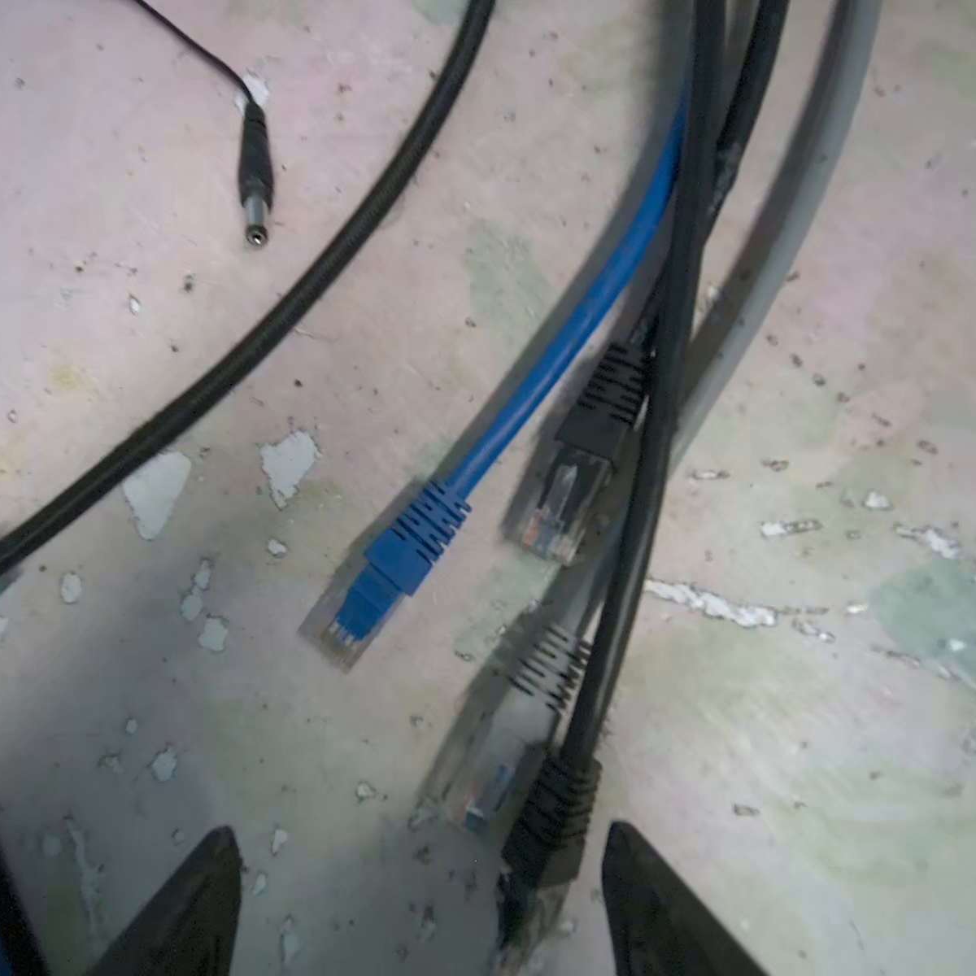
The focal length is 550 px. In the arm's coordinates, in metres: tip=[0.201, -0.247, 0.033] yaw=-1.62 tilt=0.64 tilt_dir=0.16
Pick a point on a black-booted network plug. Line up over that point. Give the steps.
Black-booted network plug: pixel (556, 810)
Spot straight below the gripper: (428, 805)
Error right in the image ≈ 0.026 m
Error up in the image ≈ 0.004 m
Image right, in the arm's axes = (cos(yaw), sin(yaw)) = (cos(-1.62), sin(-1.62)) = (-0.049, -0.999)
Image up, in the arm's axes = (-sin(yaw), cos(yaw)) = (0.999, -0.049)
Move = error right × image right + error up × image up = 0.026 × (-0.049, -0.999) + 0.004 × (0.999, -0.049) = (0.003, -0.026) m
Target = tip + move = (0.201, -0.247) + (0.003, -0.026) = (0.204, -0.273) m
Length of the move = √(0.003² + (-0.026)²) = 0.026 m
Lined up before the move (within 0.02 m)? 0.026 ≥ 0.02, so no
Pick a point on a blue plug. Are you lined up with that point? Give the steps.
Blue plug: pixel (385, 568)
Spot straight below the gripper: (428, 805)
Error right in the image ≈ -0.007 m
Error up in the image ≈ 0.047 m
Image right, in the arm's axes = (cos(yaw), sin(yaw)) = (cos(-1.62), sin(-1.62)) = (-0.049, -0.999)
Image up, in the arm's axes = (-sin(yaw), cos(yaw)) = (0.999, -0.049)
Move = error right × image right + error up × image up = -0.007 × (-0.049, -0.999) + 0.047 × (0.999, -0.049) = (0.047, 0.005) m
Target = tip + move = (0.201, -0.247) + (0.047, 0.005) = (0.248, -0.242) m
Length of the move = √(0.047² + 0.005²) = 0.047 m
Lined up (within 0.02 m)? 0.047 ≥ 0.02, so no
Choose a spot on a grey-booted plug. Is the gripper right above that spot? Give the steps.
Grey-booted plug: pixel (545, 668)
Spot straight below the gripper: (428, 805)
Error right in the image ≈ 0.025 m
Error up in the image ≈ 0.027 m
Image right, in the arm's axes = (cos(yaw), sin(yaw)) = (cos(-1.62), sin(-1.62)) = (-0.049, -0.999)
Image up, in the arm's axes = (-sin(yaw), cos(yaw)) = (0.999, -0.049)
Move = error right × image right + error up × image up = 0.025 × (-0.049, -0.999) + 0.027 × (0.999, -0.049) = (0.026, -0.026) m
Target = tip + move = (0.201, -0.247) + (0.026, -0.026) = (0.227, -0.273) m
Length of the move = √(0.026² + (-0.026)²) = 0.037 m
Lined up (within 0.02 m)? 0.037 ≥ 0.02, so no
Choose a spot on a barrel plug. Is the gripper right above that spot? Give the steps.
Barrel plug: pixel (254, 188)
Spot straight below the gripper: (428, 805)
Error right in the image ≈ -0.041 m
Error up in the image ≈ 0.134 m
Image right, in the arm's axes = (cos(yaw), sin(yaw)) = (cos(-1.62), sin(-1.62)) = (-0.049, -0.999)
Image up, in the arm's axes = (-sin(yaw), cos(yaw)) = (0.999, -0.049)
Move = error right × image right + error up × image up = -0.041 × (-0.049, -0.999) + 0.134 × (0.999, -0.049) = (0.136, 0.034) m
Target = tip + move = (0.201, -0.247) + (0.136, 0.034) = (0.337, -0.213) m
Length of the move = √(0.136² + 0.034²) = 0.140 m
Lined up (within 0.02 m)? 0.140 ≥ 0.02, so no
